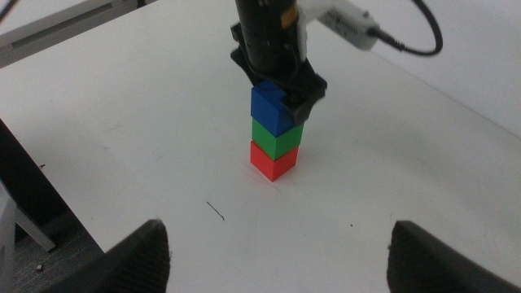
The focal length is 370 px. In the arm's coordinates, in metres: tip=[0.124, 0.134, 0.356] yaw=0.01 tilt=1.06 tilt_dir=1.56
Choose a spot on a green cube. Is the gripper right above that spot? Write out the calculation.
Green cube: at (278, 146)
Going straight down, the gripper lands: below the image
Gap right in the image ≈ 0.028 m
Gap up in the image ≈ 0.256 m
Image right, in the arm's axes = (cos(yaw), sin(yaw)) = (cos(0.01), sin(0.01)) = (1.000, 0.010)
Image up, in the arm's axes = (-sin(yaw), cos(yaw)) = (-0.010, 1.000)
Move = gap right * image right + gap up * image up = 0.028 * (1.000, 0.010) + 0.256 * (-0.010, 1.000) = (0.025, 0.256) m
Goal = tip + move = (0.124, 0.134) + (0.025, 0.256) = (0.149, 0.390) m
Distance to move = sqrt(0.025^2 + 0.256^2) = 0.257 m
Lined up (within 0.02 m)? 0.257 >= 0.02, so no
